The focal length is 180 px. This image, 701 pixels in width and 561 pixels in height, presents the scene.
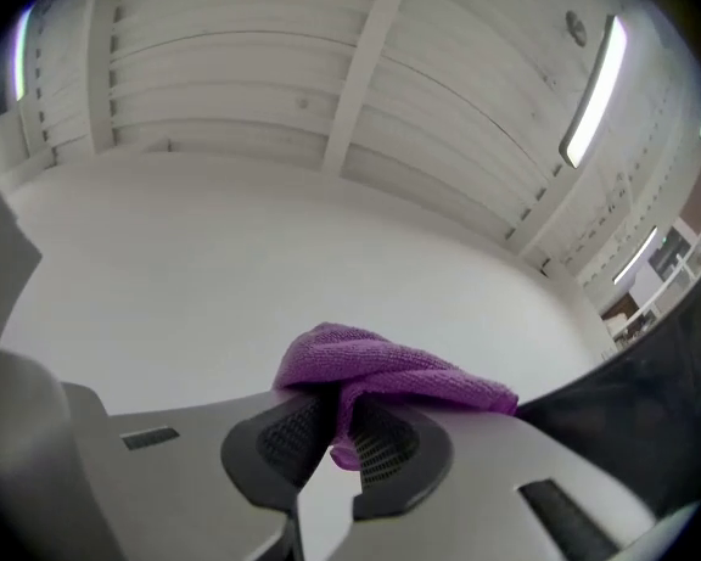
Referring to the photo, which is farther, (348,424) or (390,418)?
(348,424)

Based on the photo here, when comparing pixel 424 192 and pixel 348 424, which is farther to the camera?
pixel 424 192

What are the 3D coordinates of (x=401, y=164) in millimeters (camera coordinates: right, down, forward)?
(317, -721, 1020)

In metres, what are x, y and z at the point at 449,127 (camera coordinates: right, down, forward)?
(0.591, -0.908, 0.830)

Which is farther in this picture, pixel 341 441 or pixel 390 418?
pixel 341 441

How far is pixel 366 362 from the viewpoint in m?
0.086

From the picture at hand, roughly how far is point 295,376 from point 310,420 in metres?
0.024

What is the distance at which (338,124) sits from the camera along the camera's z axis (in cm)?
80.0

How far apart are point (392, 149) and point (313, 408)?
1.243 meters

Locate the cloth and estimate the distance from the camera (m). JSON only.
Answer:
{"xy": [380, 379], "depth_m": 0.083}

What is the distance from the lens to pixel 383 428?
67 millimetres

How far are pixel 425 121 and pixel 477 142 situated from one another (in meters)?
0.392

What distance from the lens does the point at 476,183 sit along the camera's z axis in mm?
1087

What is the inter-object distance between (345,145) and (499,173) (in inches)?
44.02

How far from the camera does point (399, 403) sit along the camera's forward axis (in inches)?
2.99

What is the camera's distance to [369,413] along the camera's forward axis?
7.9cm

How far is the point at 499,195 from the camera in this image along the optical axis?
1142mm

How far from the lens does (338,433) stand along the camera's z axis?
0.093 m
